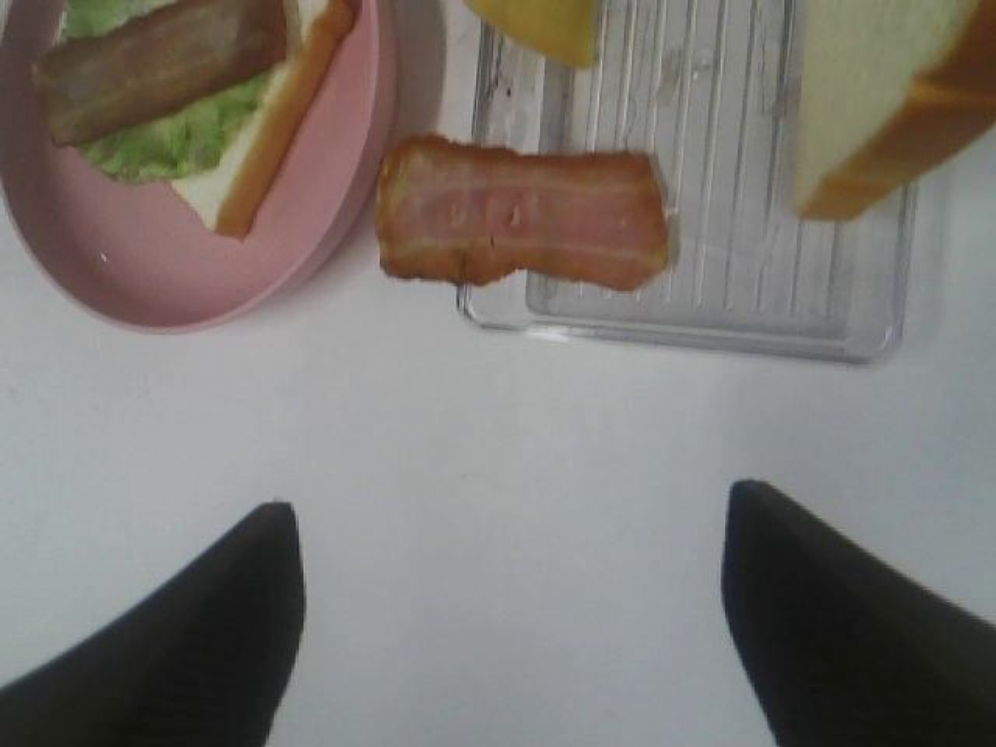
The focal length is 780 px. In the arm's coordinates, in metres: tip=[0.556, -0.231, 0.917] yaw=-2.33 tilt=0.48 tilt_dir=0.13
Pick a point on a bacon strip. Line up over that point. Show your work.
Bacon strip: at (469, 213)
Where the gripper would land: (666, 402)
Error right in the picture ≈ -0.053 m
Error up in the picture ≈ 0.064 m
Picture right, in the arm's axes = (cos(yaw), sin(yaw)) = (cos(-2.33), sin(-2.33)) = (-0.688, -0.725)
Picture up, in the arm's axes = (-sin(yaw), cos(yaw)) = (0.725, -0.688)
Move = error right × picture right + error up × picture up = -0.053 × (-0.688, -0.725) + 0.064 × (0.725, -0.688) = (0.083, -0.006) m
Goal = tip + move = (0.556, -0.231) + (0.083, -0.006) = (0.639, -0.237) m
Length of the move = √(0.083² + (-0.006)²) = 0.083 m
Already lined up (within 0.02 m)? 0.083 ≥ 0.02, so no
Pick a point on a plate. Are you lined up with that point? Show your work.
Plate: at (126, 248)
Where the gripper would land: (666, 402)
Error right in the picture ≈ -0.248 m
Error up in the picture ≈ 0.058 m
Picture right, in the arm's axes = (cos(yaw), sin(yaw)) = (cos(-2.33), sin(-2.33)) = (-0.688, -0.725)
Picture up, in the arm's axes = (-sin(yaw), cos(yaw)) = (0.725, -0.688)
Move = error right × picture right + error up × picture up = -0.248 × (-0.688, -0.725) + 0.058 × (0.725, -0.688) = (0.213, 0.140) m
Goal = tip + move = (0.556, -0.231) + (0.213, 0.140) = (0.769, -0.091) m
Length of the move = √(0.213² + 0.140²) = 0.255 m
Lined up (within 0.02 m)? 0.255 ≥ 0.02, so no
